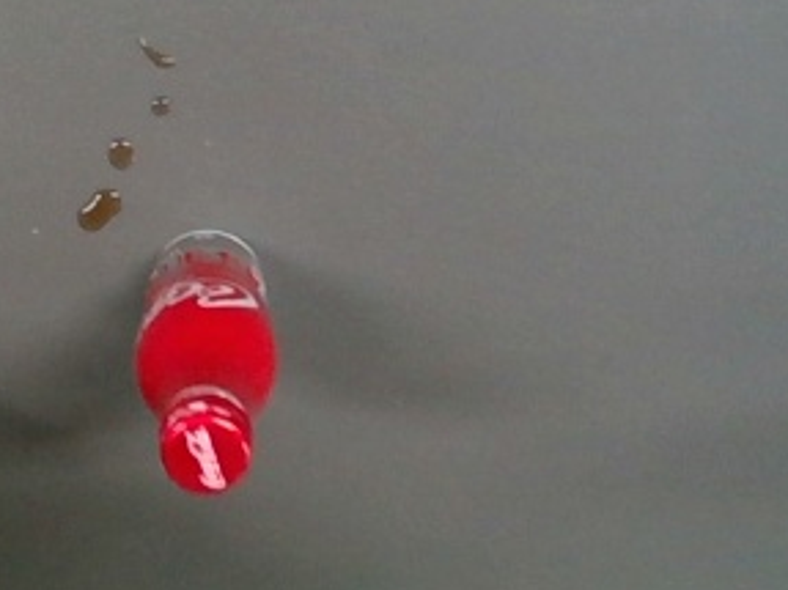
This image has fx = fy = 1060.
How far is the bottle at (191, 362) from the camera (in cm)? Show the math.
Real size ~ 5.0 cm
Endpoints: (135, 362), (275, 362)
Apparent size = 275 - 135 = 140 px
Depth = focal length * real size / apparent size = 1060 * 5.0 / 140 = 37.9 cm
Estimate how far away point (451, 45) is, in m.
0.469
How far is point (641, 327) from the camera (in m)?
0.513
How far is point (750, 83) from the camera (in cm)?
48.1
